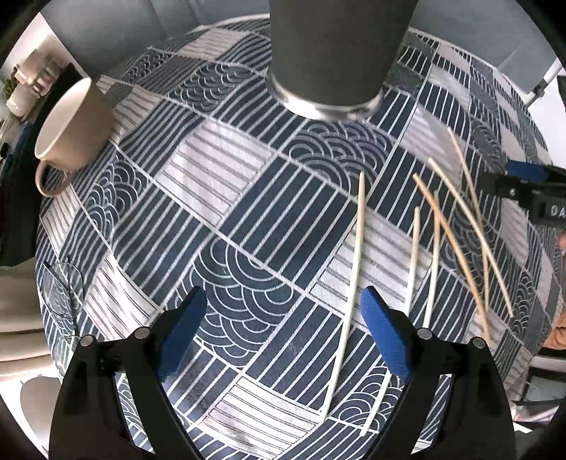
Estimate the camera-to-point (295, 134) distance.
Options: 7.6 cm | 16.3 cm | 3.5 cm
16.3 cm

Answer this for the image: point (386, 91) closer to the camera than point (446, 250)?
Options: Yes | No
No

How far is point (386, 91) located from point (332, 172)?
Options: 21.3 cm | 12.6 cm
12.6 cm

